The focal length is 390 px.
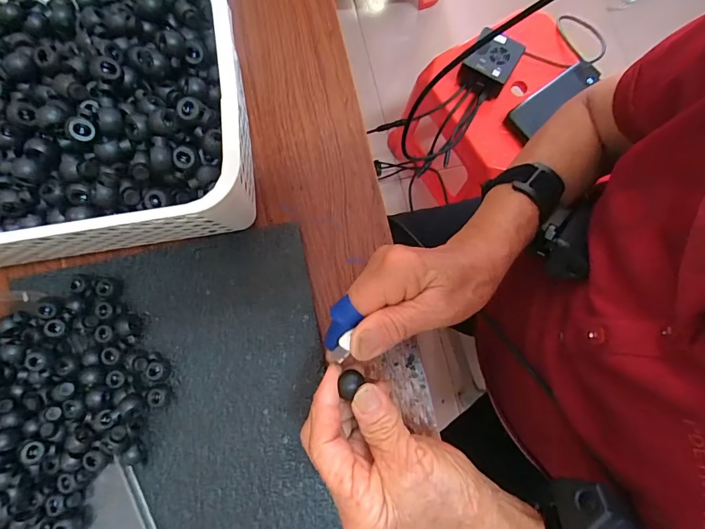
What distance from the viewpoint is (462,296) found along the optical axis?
0.238 meters

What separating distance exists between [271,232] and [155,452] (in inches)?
7.73

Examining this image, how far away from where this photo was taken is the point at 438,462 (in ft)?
0.707

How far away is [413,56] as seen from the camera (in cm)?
99.4

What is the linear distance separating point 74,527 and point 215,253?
229 millimetres

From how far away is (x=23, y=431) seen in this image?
294mm

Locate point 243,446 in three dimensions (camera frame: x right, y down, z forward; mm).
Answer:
(-85, 142, 304)

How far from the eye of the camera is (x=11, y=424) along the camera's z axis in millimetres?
290

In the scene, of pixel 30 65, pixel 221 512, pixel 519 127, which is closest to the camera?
pixel 30 65

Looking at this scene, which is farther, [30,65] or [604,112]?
[604,112]

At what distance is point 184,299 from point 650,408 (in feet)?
1.096

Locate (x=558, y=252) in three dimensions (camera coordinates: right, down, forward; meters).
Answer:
(0.159, -0.009, 0.300)

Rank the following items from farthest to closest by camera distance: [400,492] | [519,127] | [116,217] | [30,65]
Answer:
[519,127]
[30,65]
[116,217]
[400,492]

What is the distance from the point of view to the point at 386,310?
0.239 m

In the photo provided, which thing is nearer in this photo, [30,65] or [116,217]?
[116,217]

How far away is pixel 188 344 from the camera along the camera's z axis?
319 mm

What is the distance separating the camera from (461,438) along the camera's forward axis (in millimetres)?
503

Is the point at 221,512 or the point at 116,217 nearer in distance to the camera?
the point at 116,217

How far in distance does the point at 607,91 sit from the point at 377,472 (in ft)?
1.069

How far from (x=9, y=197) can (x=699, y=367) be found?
1.341 feet

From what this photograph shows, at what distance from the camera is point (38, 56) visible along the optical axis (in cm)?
25.4

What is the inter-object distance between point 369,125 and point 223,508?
75.4 cm

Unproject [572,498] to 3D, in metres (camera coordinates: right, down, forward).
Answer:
(0.125, 0.132, 0.221)
